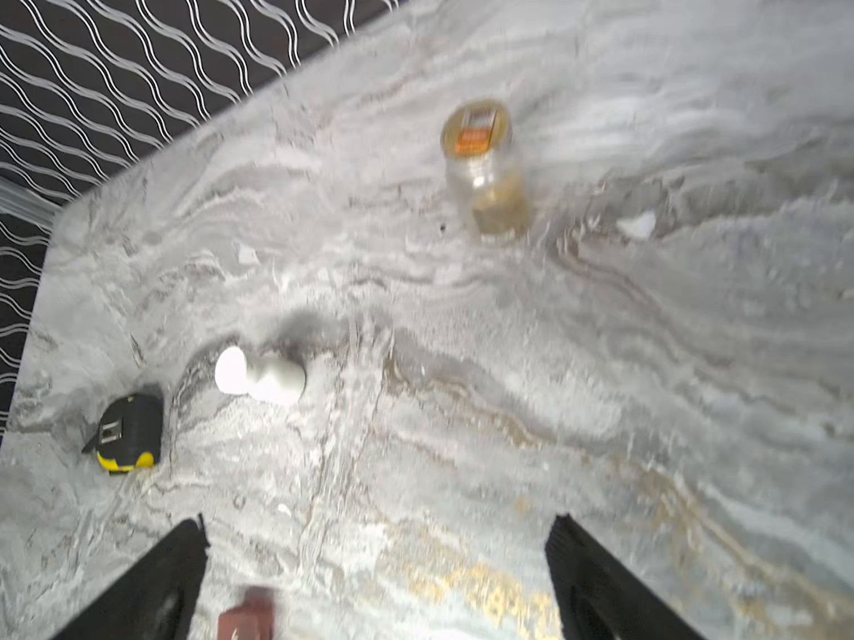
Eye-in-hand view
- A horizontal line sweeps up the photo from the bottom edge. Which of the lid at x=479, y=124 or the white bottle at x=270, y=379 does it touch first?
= the white bottle
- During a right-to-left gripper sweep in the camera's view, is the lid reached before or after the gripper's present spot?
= before
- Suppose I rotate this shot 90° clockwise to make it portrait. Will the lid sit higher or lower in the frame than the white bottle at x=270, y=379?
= lower
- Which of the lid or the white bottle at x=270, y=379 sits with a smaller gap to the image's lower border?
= the white bottle
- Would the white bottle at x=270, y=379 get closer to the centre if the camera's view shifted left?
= yes
